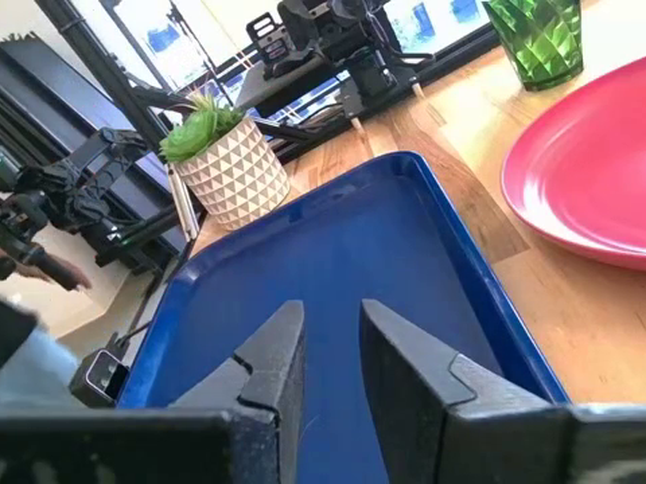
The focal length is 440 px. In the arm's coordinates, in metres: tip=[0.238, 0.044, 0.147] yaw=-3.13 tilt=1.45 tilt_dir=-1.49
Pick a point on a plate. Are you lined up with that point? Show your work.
Plate: at (611, 168)
Going straight down, the gripper lands: below the picture
Error right in the picture ~ 0.179 m
Error up in the picture ~ 0.233 m
Picture right, in the arm's axes = (cos(yaw), sin(yaw)) = (cos(-3.13), sin(-3.13)) = (-1.000, -0.012)
Picture up, in the arm's axes = (-sin(yaw), cos(yaw)) = (0.012, -1.000)
Move = error right * picture right + error up * picture up = 0.179 * (-1.000, -0.012) + 0.233 * (0.012, -1.000) = (-0.176, -0.235) m
Target = tip + move = (0.238, 0.044) + (-0.176, -0.235) = (0.062, -0.191) m
Distance to move = sqrt((-0.176)**2 + (-0.235)**2) = 0.294 m
Lined up (within 0.02 m)? 0.294 >= 0.02, so no
